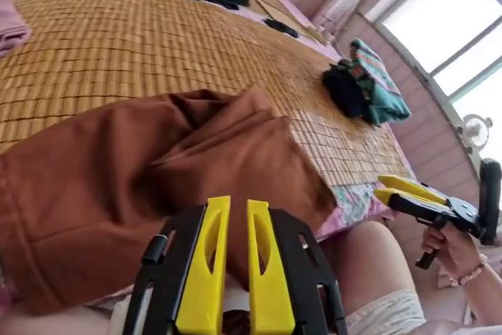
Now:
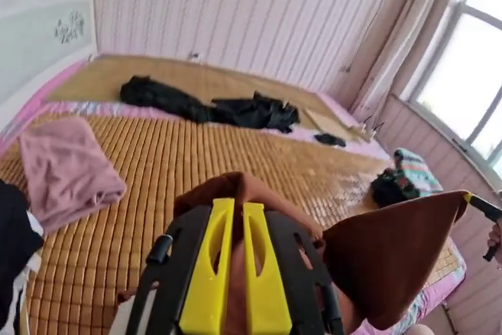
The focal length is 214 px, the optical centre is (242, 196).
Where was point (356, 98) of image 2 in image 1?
[318, 9]
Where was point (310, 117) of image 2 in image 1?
[262, 6]
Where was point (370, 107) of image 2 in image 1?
[333, 19]
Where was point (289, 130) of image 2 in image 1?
[235, 7]
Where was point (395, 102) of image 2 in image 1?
[360, 20]
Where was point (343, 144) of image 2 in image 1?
[295, 35]
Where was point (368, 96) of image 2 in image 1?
[331, 7]
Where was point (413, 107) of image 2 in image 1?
[379, 28]
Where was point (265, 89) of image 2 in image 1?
out of view
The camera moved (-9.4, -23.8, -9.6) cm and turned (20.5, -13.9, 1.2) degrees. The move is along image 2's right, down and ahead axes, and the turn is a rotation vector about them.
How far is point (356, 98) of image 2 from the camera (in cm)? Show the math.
Match in image 1: (318, 9)
Lens distortion: too large to triangulate
Estimated depth: about 241.7 cm
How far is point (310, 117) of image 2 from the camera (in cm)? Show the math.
Match in image 1: (262, 6)
Lens distortion: too large to triangulate
Estimated depth: about 159.5 cm
